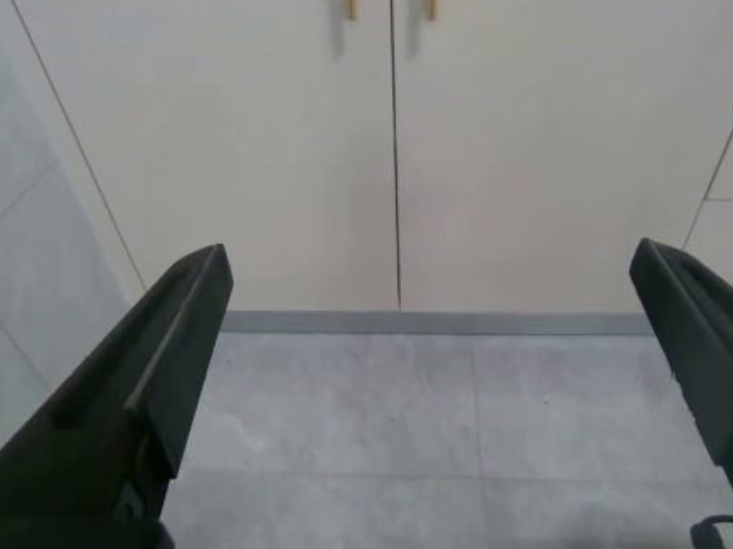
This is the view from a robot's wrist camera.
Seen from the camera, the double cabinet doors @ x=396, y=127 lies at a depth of 26.9in.
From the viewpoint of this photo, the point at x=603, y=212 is 29.1in away.
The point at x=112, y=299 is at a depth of 35.0in.
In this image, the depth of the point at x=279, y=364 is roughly 39.3in.
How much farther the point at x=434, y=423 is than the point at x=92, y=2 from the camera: 10.3in.
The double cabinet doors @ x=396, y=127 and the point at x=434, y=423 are 18.7in apart.
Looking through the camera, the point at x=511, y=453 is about 32.3in away.
